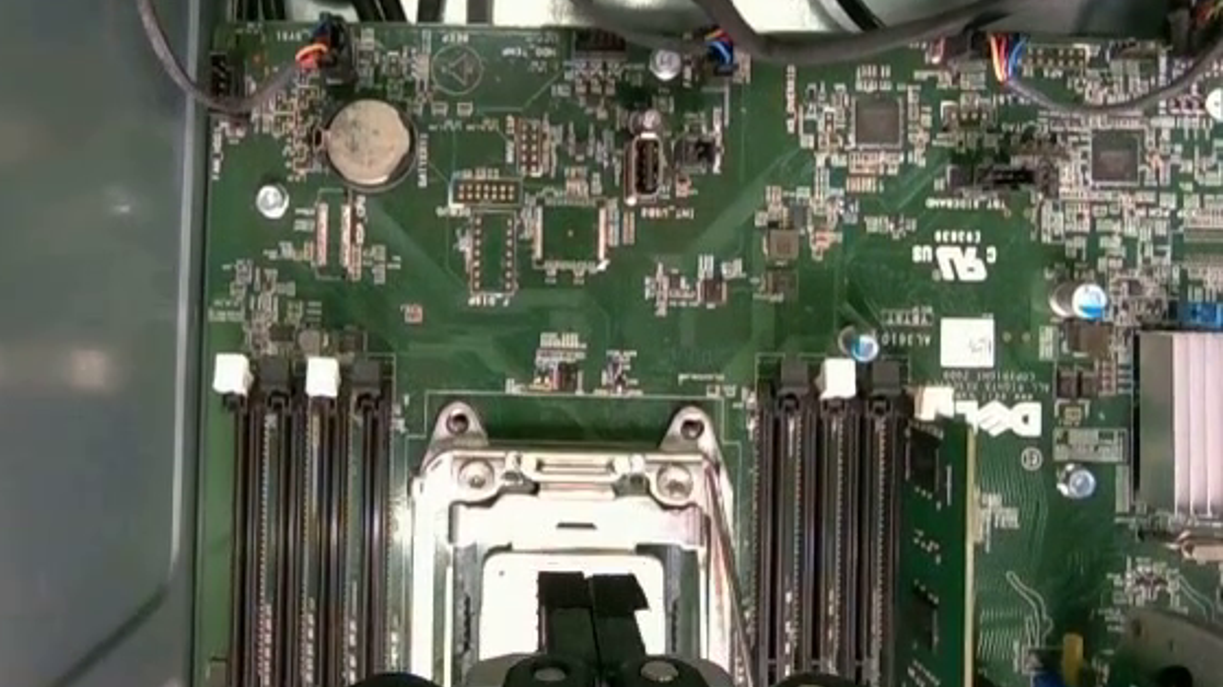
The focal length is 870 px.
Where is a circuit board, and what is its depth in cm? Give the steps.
Location: (558, 230)
Edge pixels: (205, 387), (1135, 392)
Size in pixels = √((1135 - 205)² + (392 - 387)²) = 930 px
True size ≈ 21.9 cm
Depth = focal length × true size / size in pixels = 870 × 21.9 / 930 = 20.5 cm
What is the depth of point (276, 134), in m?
0.21
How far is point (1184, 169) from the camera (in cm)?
20.8
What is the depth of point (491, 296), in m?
0.21
